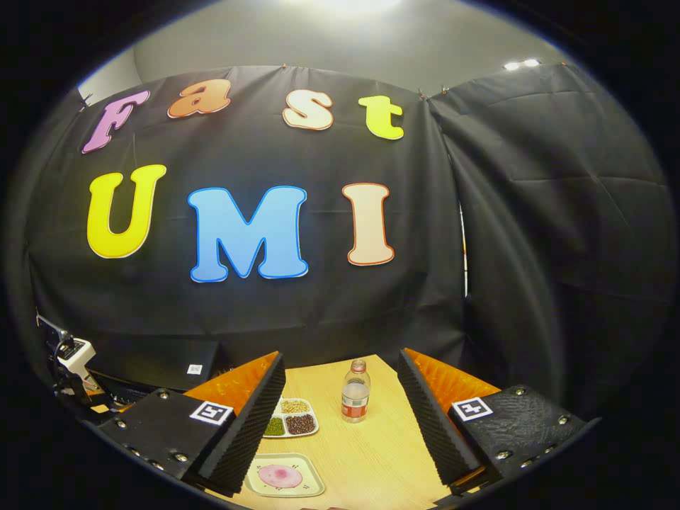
Checking: how far is pixel [338, 204] from my camera right now?
~25.7 in
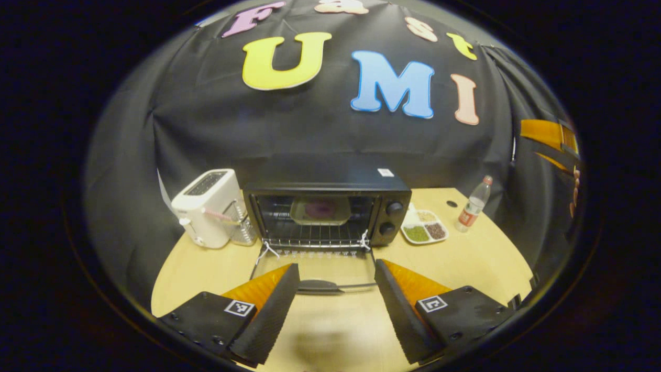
Checking: how far is the electric oven at [327, 212] from my camera right now?
~17.5 in
